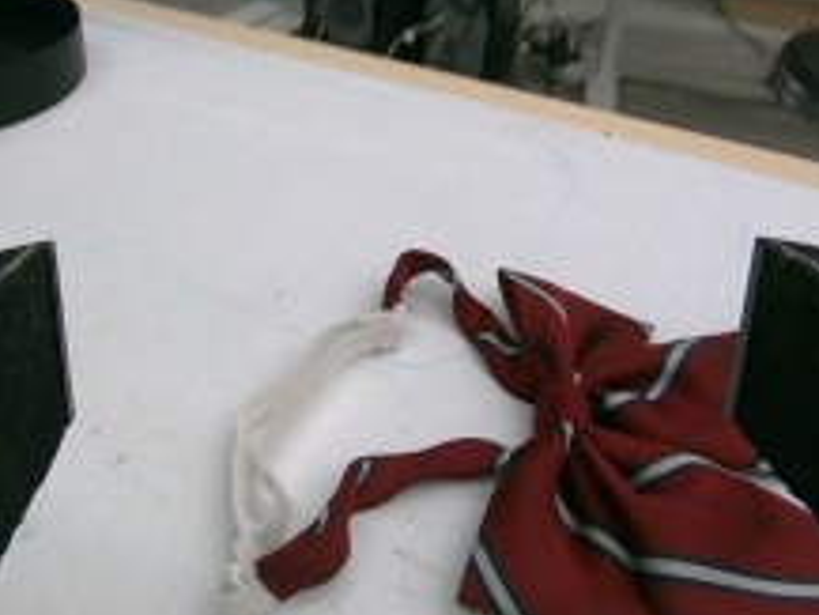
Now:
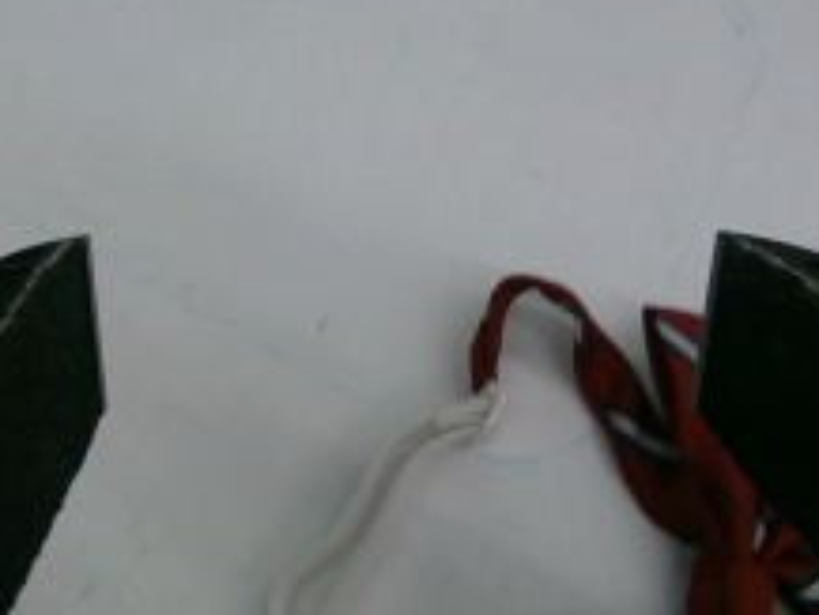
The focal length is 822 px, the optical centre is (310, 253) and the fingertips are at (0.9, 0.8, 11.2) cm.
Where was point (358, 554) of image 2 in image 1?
[297, 405]
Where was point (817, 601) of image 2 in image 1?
[616, 407]
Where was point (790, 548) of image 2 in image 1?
[599, 380]
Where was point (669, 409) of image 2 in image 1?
[516, 322]
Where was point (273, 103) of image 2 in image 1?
[248, 188]
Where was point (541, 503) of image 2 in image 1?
[432, 383]
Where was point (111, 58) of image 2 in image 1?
[135, 165]
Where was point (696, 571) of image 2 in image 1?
[536, 400]
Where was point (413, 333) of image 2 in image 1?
[344, 300]
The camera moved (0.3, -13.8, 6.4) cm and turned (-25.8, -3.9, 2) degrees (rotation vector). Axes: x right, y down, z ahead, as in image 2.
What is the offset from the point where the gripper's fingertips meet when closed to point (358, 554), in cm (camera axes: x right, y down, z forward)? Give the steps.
Match in image 1: (297, 405)
Lens distortion: small
Corrected for the turn = (297, 405) rotated by (25.8, 3.9, -2) degrees = (353, 27)
Parallax in y = 27 - 554 = -527 px
Pixels from centre = 27 - 253 = -226 px
Depth = (focal length × move down - pixels from centre × move ahead) / parallax = (822 × (-13.8) - (-226) × 6.4) / (-527) = (-11343.6 - (-1446.4)) / (-527) = -9897.2 / (-527) = 18.8 cm
Right of the camera = (x - centre x) × depth / focal length = (358 - 310) × 18.8 / 822 = 1.1 cm
Down from the camera = (y - centre y) × depth / focal length = (554 - 253) × 18.8 / 822 = 6.9 cm
From the fingertips = (right, down, depth) - fingertips = (1.1, 6.9, 18.8) - (0.9, 0.8, 11.2) = (0.2, 6.1, 7.6) cm
Between the fingers? no
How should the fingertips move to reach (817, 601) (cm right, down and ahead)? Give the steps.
Match in image 1: (616, 407)
Lens distortion: small
Corrected for the turn = (616, 407) rotated by (25.8, 3.9, -2) degrees = (688, 16)
Parallax in y = 16 - 601 = -585 px
Pixels from centre = 16 - 253 = -237 px
Depth = (focal length × move down - pixels from centre × move ahead) / parallax = (822 × (-13.8) - (-237) × 6.4) / (-585) = (-11343.6 - (-1516.8)) / (-585) = -9826.8 / (-585) = 16.8 cm
Right of the camera ≈ 10.5 cm
Down from the camera ≈ 7.2 cm
From the fingertips = (right, down, depth) - fingertips = (10.5, 7.2, 16.8) - (0.9, 0.8, 11.2) = (9.6, 6.4, 5.6) cm
Between the fingers? no
